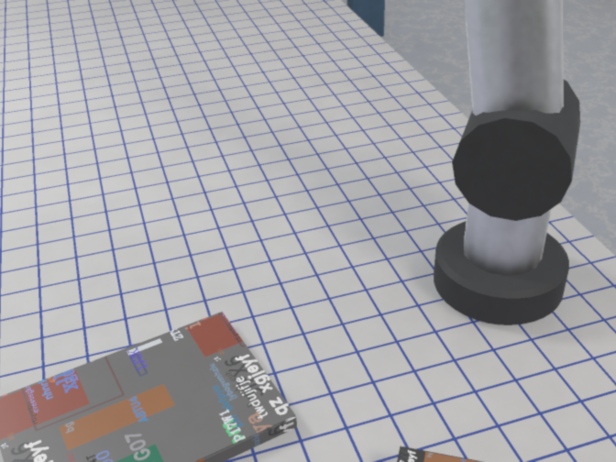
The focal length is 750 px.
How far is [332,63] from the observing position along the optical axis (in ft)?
3.251

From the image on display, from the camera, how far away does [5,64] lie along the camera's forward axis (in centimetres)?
102.0

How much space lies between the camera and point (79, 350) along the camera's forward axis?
0.573 metres

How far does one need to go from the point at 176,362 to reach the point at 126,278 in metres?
0.127

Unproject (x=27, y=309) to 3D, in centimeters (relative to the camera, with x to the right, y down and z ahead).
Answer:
(-22.8, 6.4, 61.4)

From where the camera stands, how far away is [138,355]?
0.551 metres

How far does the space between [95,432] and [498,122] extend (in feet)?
1.091

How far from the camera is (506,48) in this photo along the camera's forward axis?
0.474 m

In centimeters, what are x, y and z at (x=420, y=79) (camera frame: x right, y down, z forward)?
(14.1, -19.1, 94.4)

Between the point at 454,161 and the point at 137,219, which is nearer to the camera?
the point at 454,161

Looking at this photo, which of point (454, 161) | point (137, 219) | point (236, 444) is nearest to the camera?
point (236, 444)

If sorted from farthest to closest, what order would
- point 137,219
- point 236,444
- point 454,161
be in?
point 137,219 > point 454,161 > point 236,444

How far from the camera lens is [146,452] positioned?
1.577 feet

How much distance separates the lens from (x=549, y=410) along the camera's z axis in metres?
0.512

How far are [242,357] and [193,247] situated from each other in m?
0.160

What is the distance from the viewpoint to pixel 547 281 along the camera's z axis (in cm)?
56.7

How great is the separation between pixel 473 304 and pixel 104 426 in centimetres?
28.1

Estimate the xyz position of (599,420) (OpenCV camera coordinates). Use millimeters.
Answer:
(196, 127, 503)

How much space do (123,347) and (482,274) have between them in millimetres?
280

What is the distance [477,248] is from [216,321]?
0.679 feet

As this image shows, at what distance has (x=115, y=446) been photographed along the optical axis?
48.5cm
